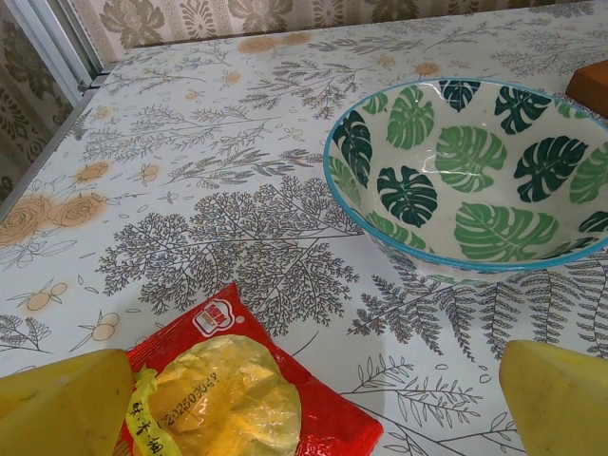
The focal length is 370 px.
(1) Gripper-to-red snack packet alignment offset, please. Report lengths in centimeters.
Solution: Right: 0.9cm, down: 4.9cm.
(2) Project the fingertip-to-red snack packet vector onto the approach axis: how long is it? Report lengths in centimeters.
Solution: ~1.7cm.
